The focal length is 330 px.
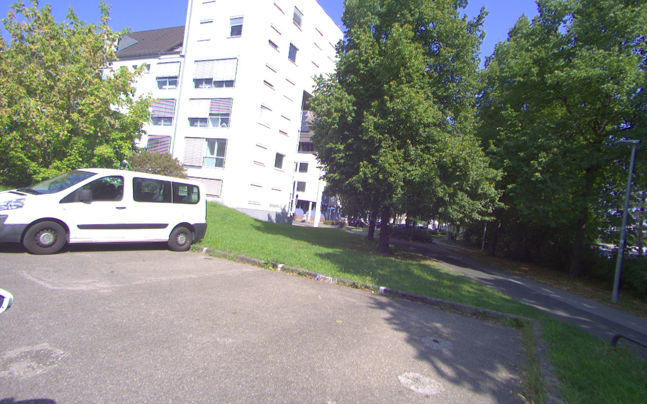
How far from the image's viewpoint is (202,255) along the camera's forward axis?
896cm

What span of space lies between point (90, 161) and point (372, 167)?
12.0 m

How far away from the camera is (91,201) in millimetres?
7065

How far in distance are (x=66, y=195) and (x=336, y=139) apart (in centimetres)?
888

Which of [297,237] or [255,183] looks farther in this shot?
[255,183]

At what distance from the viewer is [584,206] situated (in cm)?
1147

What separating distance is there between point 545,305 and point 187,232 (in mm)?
9239

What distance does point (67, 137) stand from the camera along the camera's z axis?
14.7 metres

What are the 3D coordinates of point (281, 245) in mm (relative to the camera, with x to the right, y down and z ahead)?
(-1629, 1257, 12473)

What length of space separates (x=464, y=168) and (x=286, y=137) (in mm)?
20835

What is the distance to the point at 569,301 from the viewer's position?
29.5 feet

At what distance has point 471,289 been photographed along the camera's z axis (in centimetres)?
848

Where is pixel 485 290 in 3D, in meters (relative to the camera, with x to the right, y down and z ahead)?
(4.14, 1.97, 8.60)

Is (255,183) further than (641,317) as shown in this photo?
Yes

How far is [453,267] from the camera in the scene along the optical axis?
534 inches

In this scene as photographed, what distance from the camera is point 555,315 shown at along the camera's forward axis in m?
7.03

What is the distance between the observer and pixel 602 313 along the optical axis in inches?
310

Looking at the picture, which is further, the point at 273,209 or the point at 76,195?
the point at 273,209

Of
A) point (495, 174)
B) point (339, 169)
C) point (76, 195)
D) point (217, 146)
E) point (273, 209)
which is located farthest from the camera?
point (273, 209)

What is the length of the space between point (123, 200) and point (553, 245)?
22138mm

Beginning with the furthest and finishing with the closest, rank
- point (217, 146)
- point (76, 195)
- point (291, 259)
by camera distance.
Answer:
point (217, 146) > point (291, 259) > point (76, 195)

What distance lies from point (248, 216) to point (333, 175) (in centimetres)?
1110

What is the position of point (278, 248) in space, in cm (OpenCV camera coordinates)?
(-160, 124, 1154)
